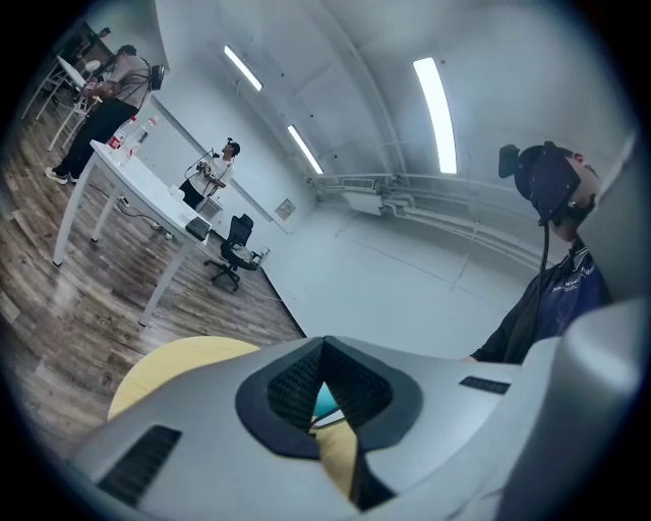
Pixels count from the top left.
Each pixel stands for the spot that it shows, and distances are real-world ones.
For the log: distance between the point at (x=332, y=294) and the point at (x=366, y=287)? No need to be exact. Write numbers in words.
Eighty-five centimetres.
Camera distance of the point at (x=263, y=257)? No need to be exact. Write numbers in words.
Five hundred ninety-three centimetres.
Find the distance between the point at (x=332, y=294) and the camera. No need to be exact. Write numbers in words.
Three hundred fifty-eight centimetres.
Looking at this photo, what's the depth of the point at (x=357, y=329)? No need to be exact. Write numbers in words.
Two hundred eighty-three centimetres.
